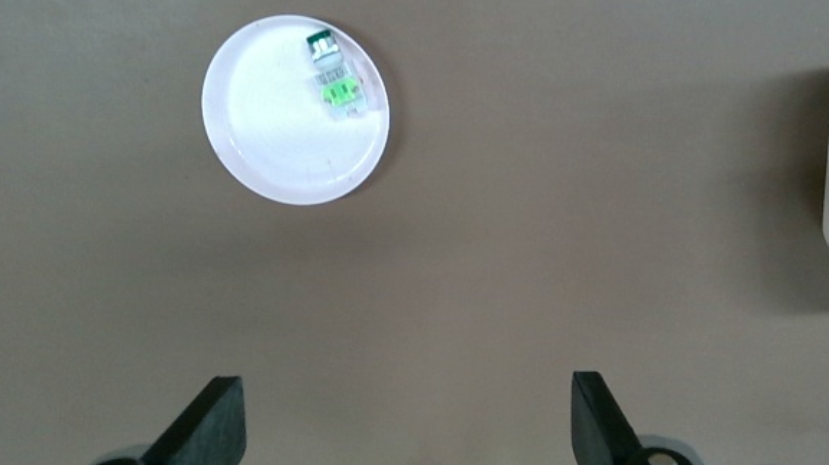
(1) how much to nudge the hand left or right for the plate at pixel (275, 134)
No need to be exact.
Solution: left: 16 cm
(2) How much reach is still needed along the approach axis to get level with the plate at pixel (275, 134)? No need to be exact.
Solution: approx. 41 cm
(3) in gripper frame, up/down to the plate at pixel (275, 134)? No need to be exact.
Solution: up: 7 cm
